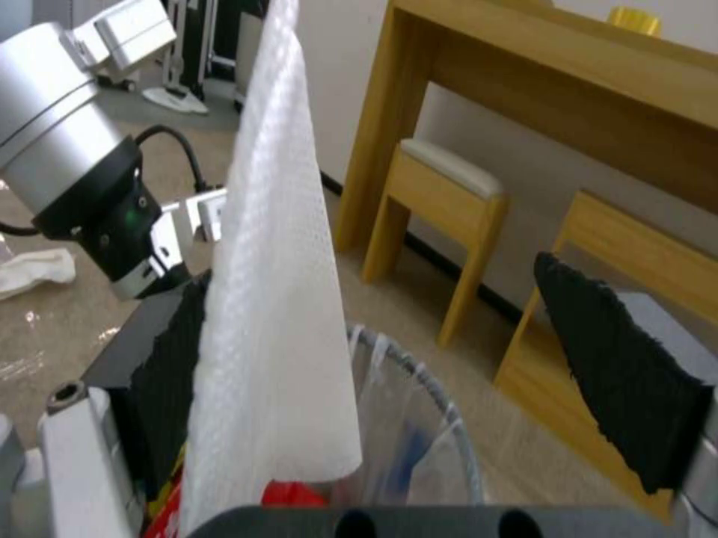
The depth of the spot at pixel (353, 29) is 1.75 m.
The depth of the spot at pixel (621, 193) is 1.24 m.
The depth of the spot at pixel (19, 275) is 0.74 m.
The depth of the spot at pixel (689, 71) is 0.80 m.
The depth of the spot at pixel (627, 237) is 0.87 m.
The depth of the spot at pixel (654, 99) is 0.84 m.
